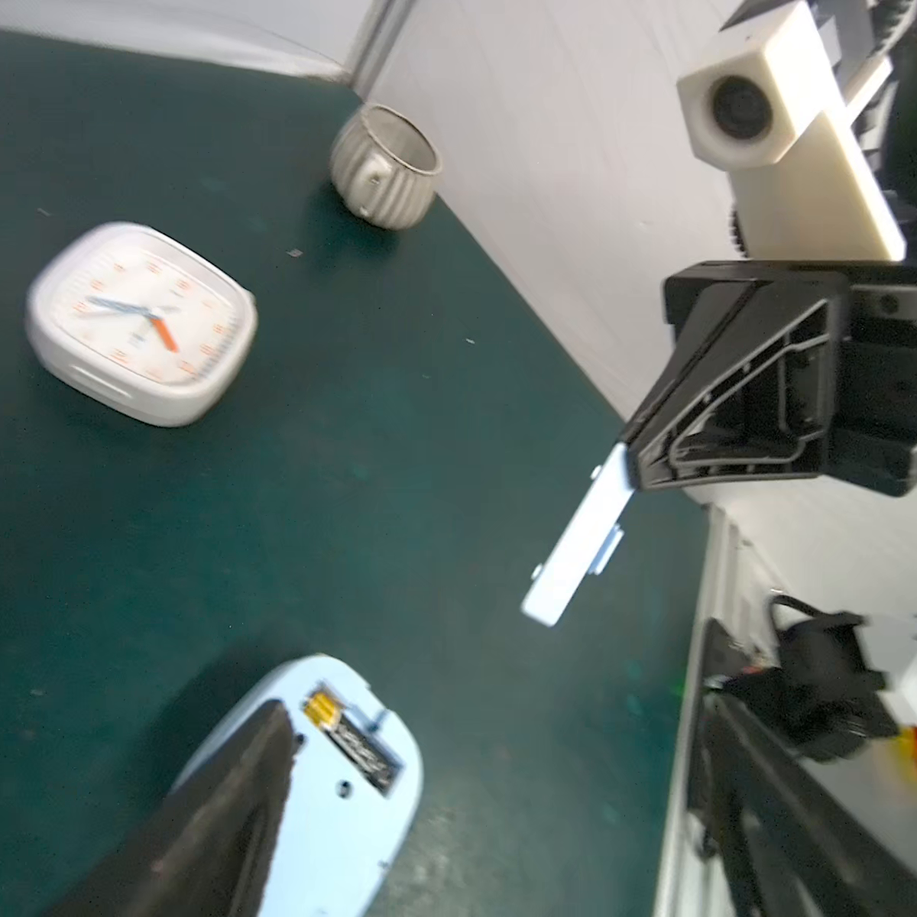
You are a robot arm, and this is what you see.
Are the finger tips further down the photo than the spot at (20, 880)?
No
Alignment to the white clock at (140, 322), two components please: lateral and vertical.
Left: 0.187 m, then up: 0.020 m
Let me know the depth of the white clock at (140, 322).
0.268 m
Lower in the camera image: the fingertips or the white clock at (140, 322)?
The fingertips
